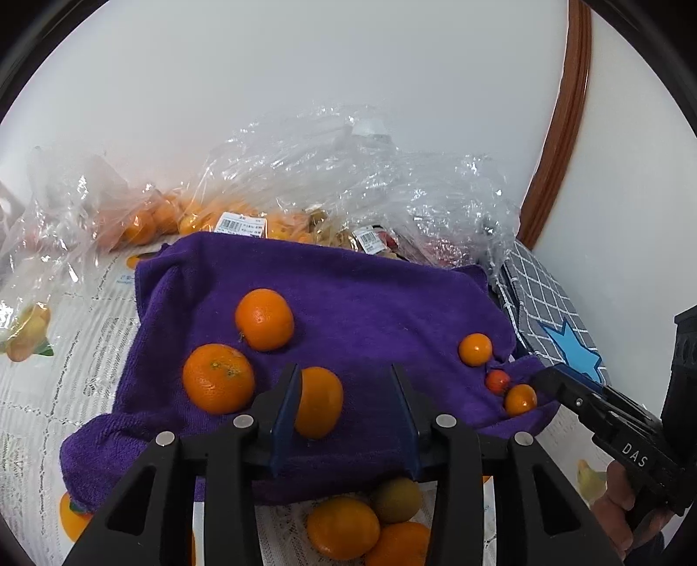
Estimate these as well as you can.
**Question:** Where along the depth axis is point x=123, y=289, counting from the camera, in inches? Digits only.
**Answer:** 7

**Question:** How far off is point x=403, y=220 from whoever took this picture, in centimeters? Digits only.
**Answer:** 35

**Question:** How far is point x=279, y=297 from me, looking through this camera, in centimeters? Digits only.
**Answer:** 17

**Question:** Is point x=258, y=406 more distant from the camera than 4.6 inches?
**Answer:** No

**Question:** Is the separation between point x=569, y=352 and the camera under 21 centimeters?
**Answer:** No

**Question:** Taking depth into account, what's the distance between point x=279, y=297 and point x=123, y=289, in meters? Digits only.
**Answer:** 0.16

